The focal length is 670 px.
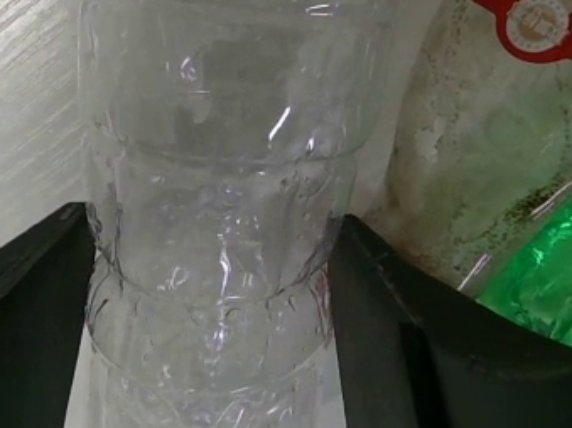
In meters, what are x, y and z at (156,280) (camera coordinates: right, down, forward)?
(-0.030, 0.015, 0.155)

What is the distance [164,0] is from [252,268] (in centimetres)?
6.4

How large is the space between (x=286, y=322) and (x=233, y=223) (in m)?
0.03

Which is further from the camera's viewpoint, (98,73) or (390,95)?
(390,95)

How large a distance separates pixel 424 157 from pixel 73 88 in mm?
88

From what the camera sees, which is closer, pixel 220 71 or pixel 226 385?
pixel 220 71

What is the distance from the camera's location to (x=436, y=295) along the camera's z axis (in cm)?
9.6

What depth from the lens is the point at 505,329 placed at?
0.09 meters

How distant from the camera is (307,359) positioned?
6.98 inches

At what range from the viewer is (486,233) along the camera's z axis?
0.499 ft

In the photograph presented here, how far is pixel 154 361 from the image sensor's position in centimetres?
16.3

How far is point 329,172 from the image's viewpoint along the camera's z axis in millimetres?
157

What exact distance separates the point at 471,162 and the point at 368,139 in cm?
3.3

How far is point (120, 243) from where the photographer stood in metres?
0.15

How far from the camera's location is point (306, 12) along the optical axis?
13.7 cm

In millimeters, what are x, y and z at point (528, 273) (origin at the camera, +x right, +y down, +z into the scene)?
(61, 15, 173)

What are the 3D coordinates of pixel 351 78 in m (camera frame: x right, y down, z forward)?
(0.015, -0.031, 0.152)

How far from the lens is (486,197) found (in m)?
0.15

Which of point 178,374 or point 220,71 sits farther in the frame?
point 178,374

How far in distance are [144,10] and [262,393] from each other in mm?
100

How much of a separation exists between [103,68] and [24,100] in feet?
0.11
